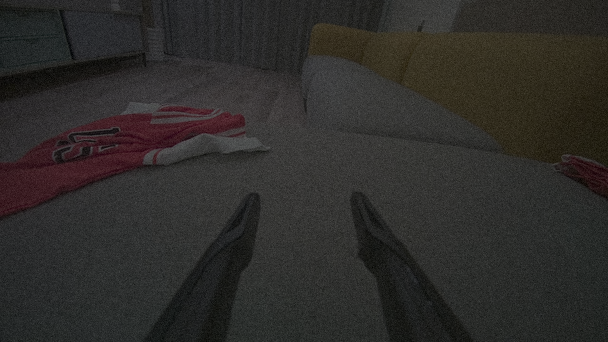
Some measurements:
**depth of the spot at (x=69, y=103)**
134.8 cm

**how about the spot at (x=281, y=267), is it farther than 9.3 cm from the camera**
Yes

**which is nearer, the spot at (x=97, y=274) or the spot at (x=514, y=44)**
The spot at (x=97, y=274)

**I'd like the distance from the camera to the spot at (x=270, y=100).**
199.9 cm

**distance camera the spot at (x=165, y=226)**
19.2 cm

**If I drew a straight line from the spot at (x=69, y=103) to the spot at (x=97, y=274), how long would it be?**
184.7 cm

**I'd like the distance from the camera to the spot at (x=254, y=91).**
221.7 cm

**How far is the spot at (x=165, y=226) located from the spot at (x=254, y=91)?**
224.8 cm

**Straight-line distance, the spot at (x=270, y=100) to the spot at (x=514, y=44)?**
162.0 cm

